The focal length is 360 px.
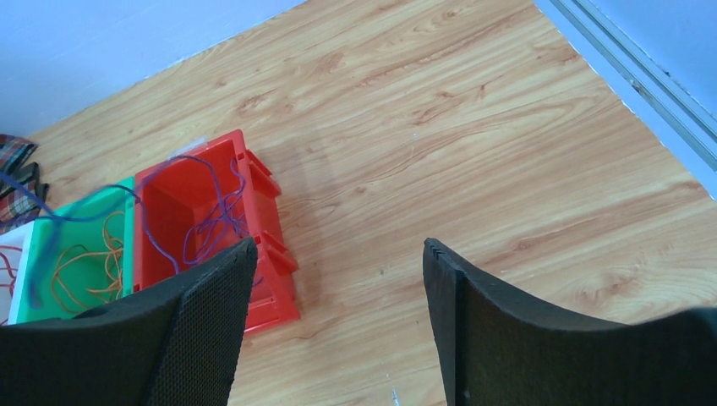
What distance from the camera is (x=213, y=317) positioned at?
10.3 centimetres

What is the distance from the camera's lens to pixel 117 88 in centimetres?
56.5

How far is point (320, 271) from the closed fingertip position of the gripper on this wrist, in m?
0.21

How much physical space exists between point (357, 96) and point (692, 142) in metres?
0.33

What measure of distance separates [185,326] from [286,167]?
0.34 metres

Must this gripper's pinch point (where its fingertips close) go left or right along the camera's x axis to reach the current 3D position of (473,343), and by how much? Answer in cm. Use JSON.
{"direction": "right", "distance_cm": 3.5}

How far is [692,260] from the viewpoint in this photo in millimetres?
271

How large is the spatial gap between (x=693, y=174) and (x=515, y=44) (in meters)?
0.21

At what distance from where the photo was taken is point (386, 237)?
34.6 cm

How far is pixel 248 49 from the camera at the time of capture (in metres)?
0.52

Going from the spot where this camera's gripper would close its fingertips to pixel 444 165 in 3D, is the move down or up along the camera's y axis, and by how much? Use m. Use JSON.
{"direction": "up", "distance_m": 0.055}

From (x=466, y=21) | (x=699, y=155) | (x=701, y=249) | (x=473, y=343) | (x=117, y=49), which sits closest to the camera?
(x=473, y=343)

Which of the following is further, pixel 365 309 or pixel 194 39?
pixel 194 39

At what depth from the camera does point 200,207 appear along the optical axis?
0.42 metres

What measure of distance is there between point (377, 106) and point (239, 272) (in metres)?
0.32

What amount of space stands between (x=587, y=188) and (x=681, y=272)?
0.293 feet

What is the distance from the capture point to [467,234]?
1.069 feet

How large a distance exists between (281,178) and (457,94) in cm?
21.5

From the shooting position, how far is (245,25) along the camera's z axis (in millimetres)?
540

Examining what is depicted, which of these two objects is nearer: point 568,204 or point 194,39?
point 568,204

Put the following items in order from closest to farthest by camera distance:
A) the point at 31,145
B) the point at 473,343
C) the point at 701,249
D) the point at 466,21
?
1. the point at 473,343
2. the point at 701,249
3. the point at 466,21
4. the point at 31,145

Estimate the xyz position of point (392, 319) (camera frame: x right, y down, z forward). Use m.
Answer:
(0.032, 0.102, 0.313)

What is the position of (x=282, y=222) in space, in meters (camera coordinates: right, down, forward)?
(-0.076, 0.022, 0.385)

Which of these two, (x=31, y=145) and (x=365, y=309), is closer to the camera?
(x=365, y=309)

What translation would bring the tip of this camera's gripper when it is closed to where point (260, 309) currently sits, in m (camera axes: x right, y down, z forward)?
(-0.073, 0.071, 0.156)

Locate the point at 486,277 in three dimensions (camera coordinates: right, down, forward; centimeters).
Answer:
(3.7, 2.2, 10.2)

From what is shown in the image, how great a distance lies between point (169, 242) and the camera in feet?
1.18
